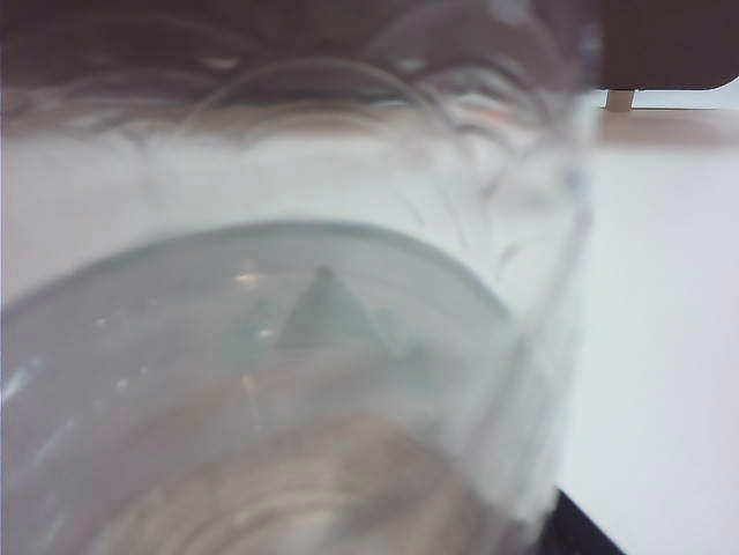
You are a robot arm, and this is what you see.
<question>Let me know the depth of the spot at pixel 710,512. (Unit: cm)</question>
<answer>16.9 centimetres</answer>
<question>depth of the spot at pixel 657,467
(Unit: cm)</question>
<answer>18.4 centimetres</answer>
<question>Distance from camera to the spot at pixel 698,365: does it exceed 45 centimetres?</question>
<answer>no</answer>
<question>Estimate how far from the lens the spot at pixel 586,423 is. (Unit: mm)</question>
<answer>202 millimetres</answer>
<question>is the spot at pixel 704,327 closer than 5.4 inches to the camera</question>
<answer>no</answer>
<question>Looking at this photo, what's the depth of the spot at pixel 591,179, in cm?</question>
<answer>38.9 centimetres</answer>
